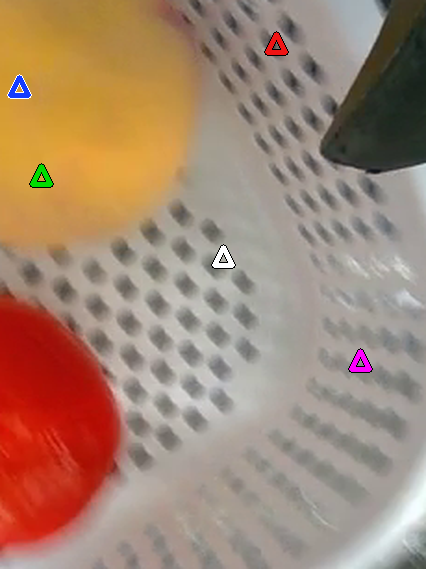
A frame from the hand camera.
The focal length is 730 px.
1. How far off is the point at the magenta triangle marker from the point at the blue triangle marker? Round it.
From the point at the blue triangle marker to the point at the magenta triangle marker it is 13 centimeters.
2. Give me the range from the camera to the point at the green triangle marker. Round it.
The camera sees the point at the green triangle marker at a depth of 18 centimeters.
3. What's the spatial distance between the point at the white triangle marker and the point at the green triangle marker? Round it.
The direct distance between the point at the white triangle marker and the point at the green triangle marker works out to 9 centimeters.
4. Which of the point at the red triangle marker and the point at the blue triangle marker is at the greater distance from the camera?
Checking the point at the red triangle marker against the point at the blue triangle marker, the farther from the camera turns out to be the point at the red triangle marker.
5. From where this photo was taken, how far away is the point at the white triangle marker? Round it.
The z-distance from the camera to the point at the white triangle marker is 26 centimeters.
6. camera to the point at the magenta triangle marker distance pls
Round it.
The distance between the camera and the point at the magenta triangle marker comes out to 23 centimeters.
